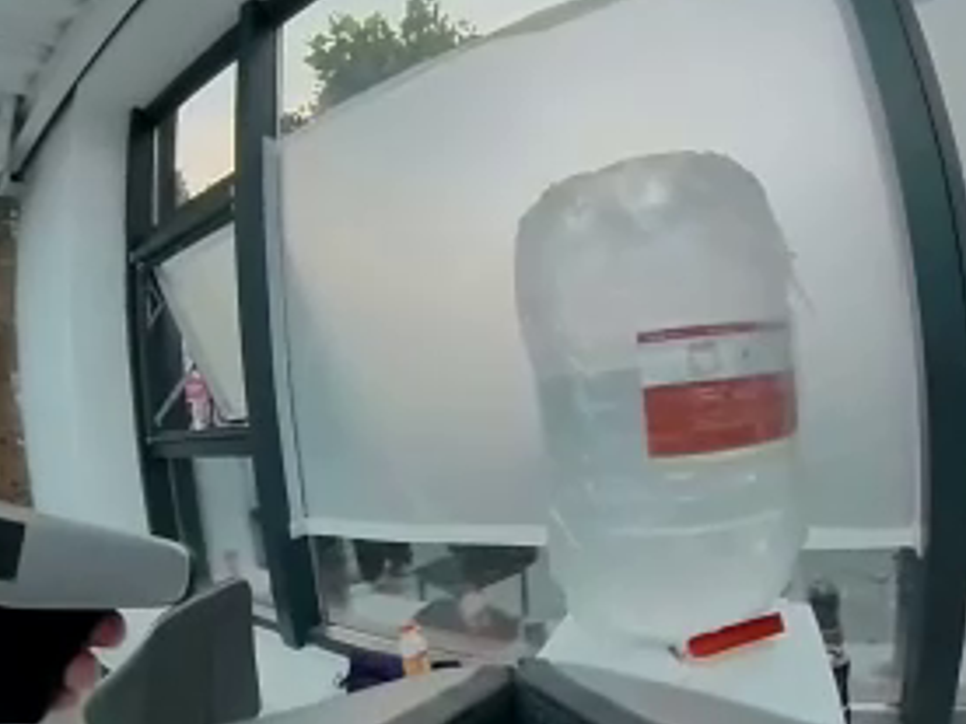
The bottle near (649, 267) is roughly 21.7 centimetres across.
